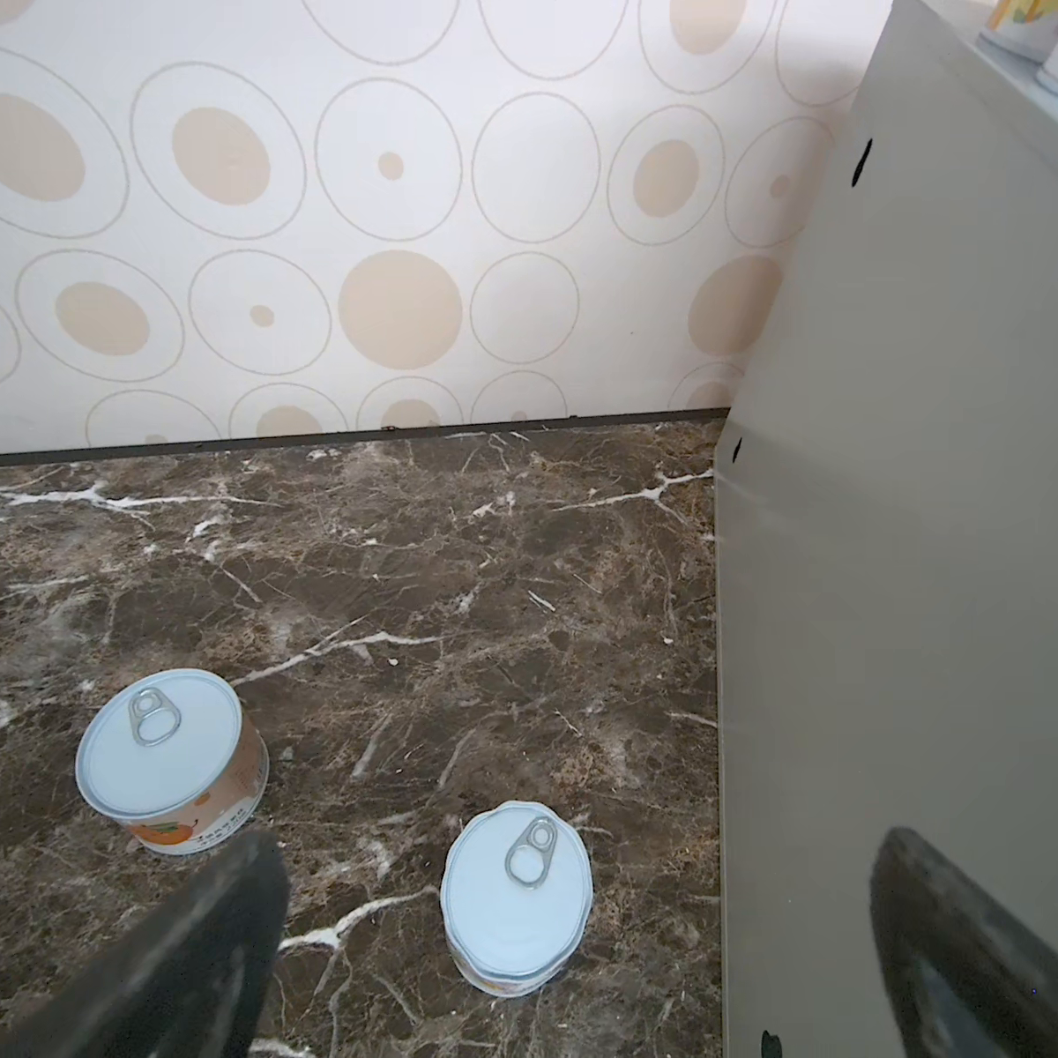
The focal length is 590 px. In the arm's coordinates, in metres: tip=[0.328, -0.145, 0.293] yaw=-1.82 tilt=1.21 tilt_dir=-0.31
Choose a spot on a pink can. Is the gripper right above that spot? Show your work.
Pink can: at (518, 895)
Where the gripper would land: (489, 1040)
Offset right in the image ≈ 0.008 m
Offset up in the image ≈ 0.047 m
Image right, in the arm's axes = (cos(yaw), sin(yaw)) = (cos(-1.82), sin(-1.82)) = (-0.247, -0.969)
Image up, in the arm's axes = (-sin(yaw), cos(yaw)) = (0.969, -0.247)
Move = offset right × image right + offset up × image up = 0.008 × (-0.247, -0.969) + 0.047 × (0.969, -0.247) = (0.044, -0.019) m
Goal = tip + move = (0.328, -0.145) + (0.044, -0.019) = (0.372, -0.164) m
Length of the move = √(0.044² + (-0.019)²) = 0.048 m
Lined up (within 0.02 m)? 0.048 ≥ 0.02, so no
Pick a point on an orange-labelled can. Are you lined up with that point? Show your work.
Orange-labelled can: at (163, 759)
Where the gripper would land: (489, 1040)
Offset right in the image ≈ -0.177 m
Offset up in the image ≈ 0.101 m
Image right, in the arm's axes = (cos(yaw), sin(yaw)) = (cos(-1.82), sin(-1.82)) = (-0.247, -0.969)
Image up, in the arm's axes = (-sin(yaw), cos(yaw)) = (0.969, -0.247)
Move = offset right × image right + offset up × image up = -0.177 × (-0.247, -0.969) + 0.101 × (0.969, -0.247) = (0.142, 0.147) m
Goal = tip + move = (0.328, -0.145) + (0.142, 0.147) = (0.470, 0.002) m
Length of the move = √(0.142² + 0.147²) = 0.204 m
Lined up (within 0.02 m)? 0.204 ≥ 0.02, so no
